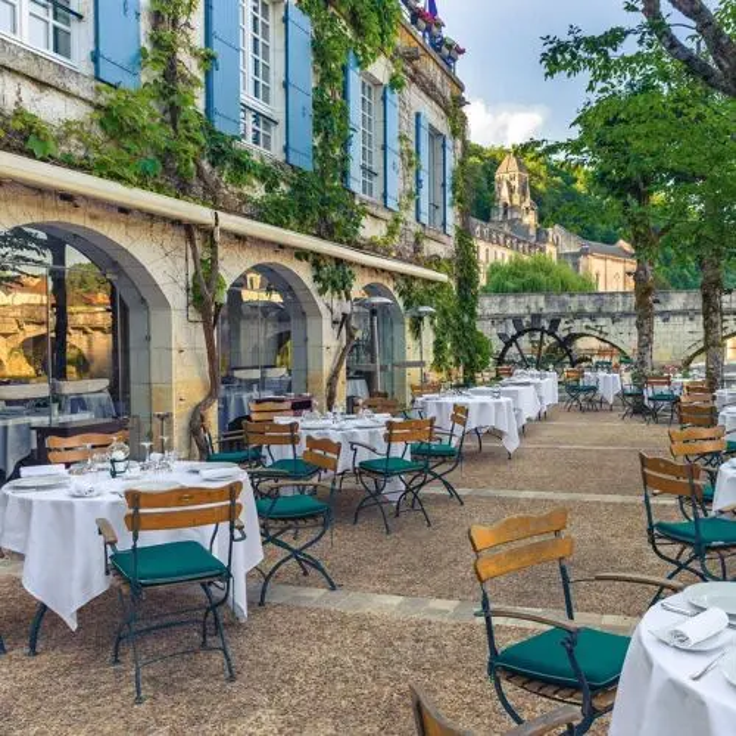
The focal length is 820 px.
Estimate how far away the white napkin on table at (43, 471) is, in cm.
439.5
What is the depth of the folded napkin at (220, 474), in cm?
430.1
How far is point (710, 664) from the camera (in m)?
1.861
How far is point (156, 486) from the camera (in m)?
4.008
